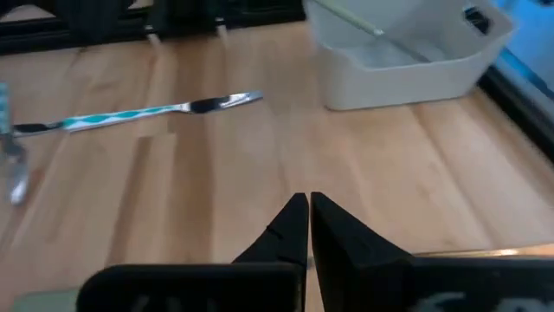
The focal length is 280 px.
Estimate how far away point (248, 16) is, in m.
0.455
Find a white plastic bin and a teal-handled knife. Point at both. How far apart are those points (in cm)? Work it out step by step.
White plastic bin: pixel (370, 74), depth ≈ 28.2 cm
Teal-handled knife: pixel (74, 124), depth ≈ 32.9 cm
Difference across the image ≈ 33.8 cm
Depth difference = 32.9 − 28.2 = 4.7 cm
Straight-line distance = √(difference across the image² + depth difference²) = √(33.8² + 4.7²) = 34.1 cm
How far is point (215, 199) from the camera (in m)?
0.260
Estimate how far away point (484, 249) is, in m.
0.219
